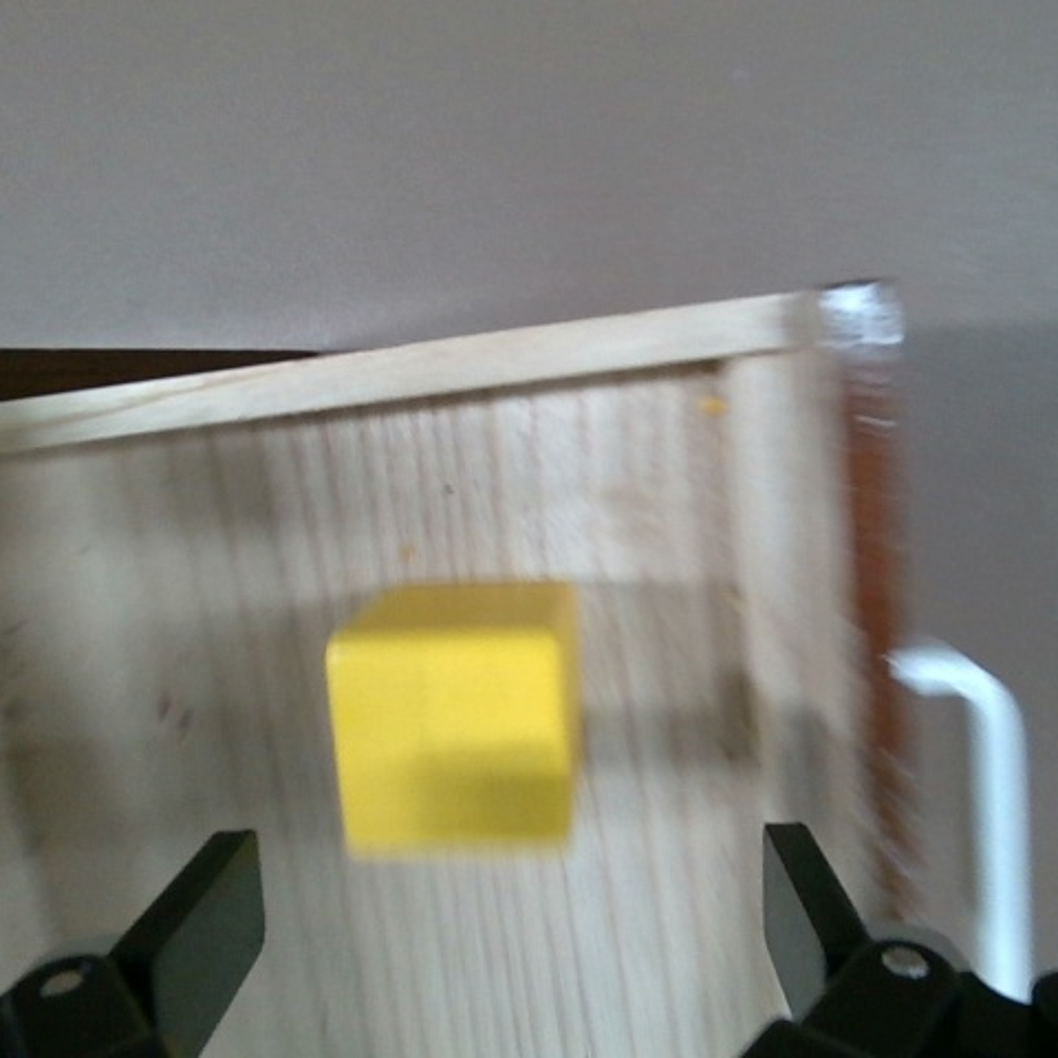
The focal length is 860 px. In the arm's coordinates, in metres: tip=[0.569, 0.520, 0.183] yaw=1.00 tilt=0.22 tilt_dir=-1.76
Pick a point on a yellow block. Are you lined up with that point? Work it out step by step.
Yellow block: pixel (457, 715)
Going straight down, the gripper lands at: (523, 821)
Error right in the picture ≈ -0.013 m
Error up in the picture ≈ 0.022 m
Picture right, in the arm's axes = (cos(yaw), sin(yaw)) = (cos(1.00), sin(1.00)) = (0.540, 0.841)
Picture up, in the arm's axes = (-sin(yaw), cos(yaw)) = (-0.841, 0.540)
Move = error right × picture right + error up × picture up = -0.013 × (0.540, 0.841) + 0.022 × (-0.841, 0.540) = (-0.026, 0.001) m
Goal = tip + move = (0.569, 0.520) + (-0.026, 0.001) = (0.543, 0.521) m
Length of the move = √((-0.026)² + 0.001²) = 0.026 m
Lined up (within 0.02 m)? 0.026 ≥ 0.02, so no
